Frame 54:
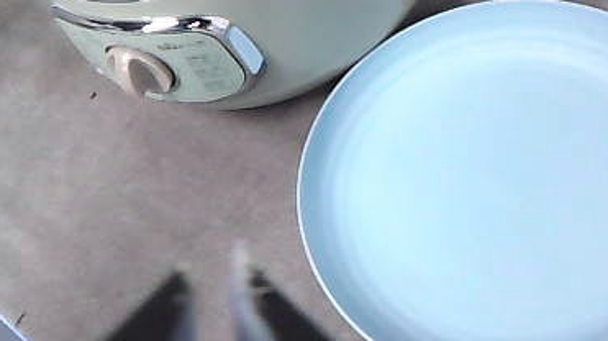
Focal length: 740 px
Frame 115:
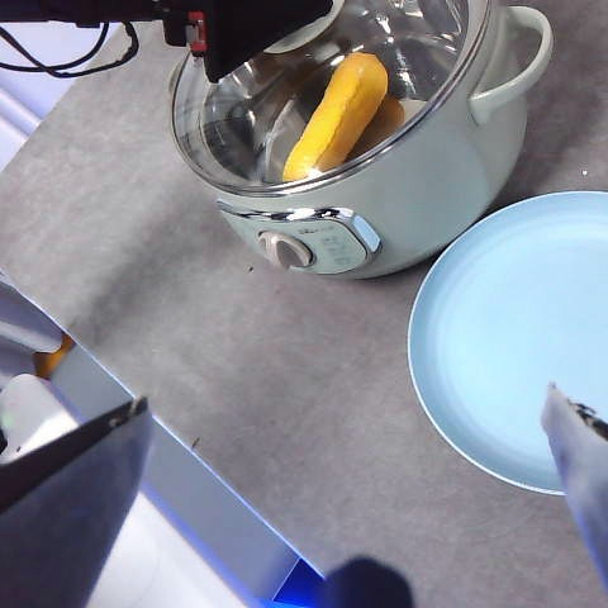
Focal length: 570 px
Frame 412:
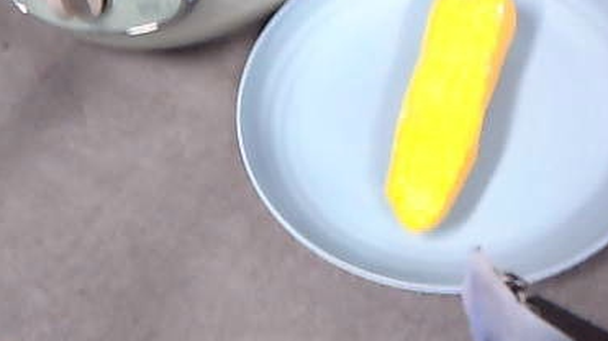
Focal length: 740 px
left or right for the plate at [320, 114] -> right
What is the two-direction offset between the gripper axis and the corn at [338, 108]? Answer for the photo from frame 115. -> 1.1cm left, then 5.3cm up
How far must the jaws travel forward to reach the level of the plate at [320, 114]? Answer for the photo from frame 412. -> about 25.3cm
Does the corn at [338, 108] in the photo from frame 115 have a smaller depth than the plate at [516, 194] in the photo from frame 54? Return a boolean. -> false
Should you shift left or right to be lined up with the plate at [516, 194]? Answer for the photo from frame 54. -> right
